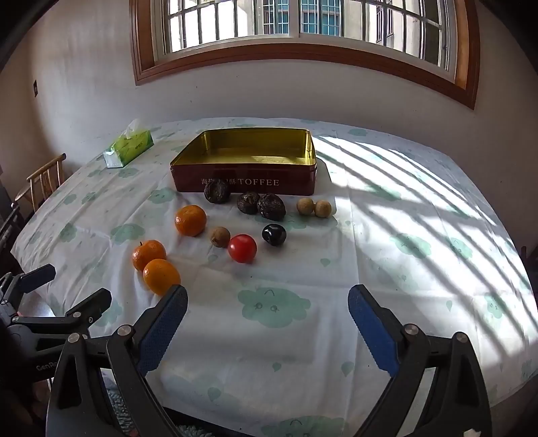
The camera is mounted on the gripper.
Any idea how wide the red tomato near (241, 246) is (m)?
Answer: 0.030m
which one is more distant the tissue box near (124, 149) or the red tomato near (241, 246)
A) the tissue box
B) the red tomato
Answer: A
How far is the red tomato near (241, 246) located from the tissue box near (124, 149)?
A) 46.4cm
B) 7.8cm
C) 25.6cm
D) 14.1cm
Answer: A
